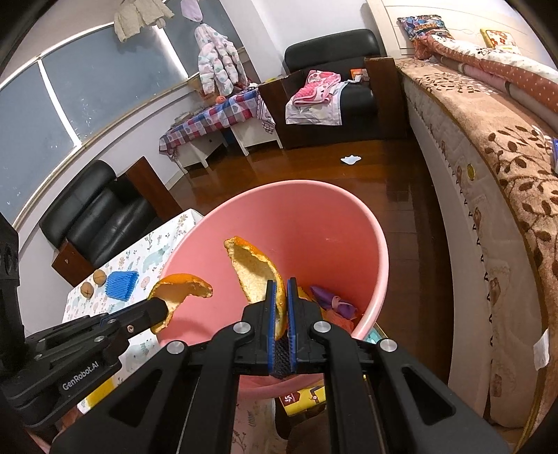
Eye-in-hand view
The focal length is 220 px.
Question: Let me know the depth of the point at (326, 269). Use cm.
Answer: ~30 cm

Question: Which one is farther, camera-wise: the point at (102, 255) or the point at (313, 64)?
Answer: the point at (313, 64)

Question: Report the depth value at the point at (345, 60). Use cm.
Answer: ~120 cm

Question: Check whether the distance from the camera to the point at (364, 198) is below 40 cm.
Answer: no

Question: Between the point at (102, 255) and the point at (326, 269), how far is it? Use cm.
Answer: ~121 cm

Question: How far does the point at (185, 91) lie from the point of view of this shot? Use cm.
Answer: ~201 cm

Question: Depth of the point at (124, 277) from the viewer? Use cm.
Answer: ~29 cm

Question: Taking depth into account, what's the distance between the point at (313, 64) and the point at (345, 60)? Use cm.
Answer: ~26 cm

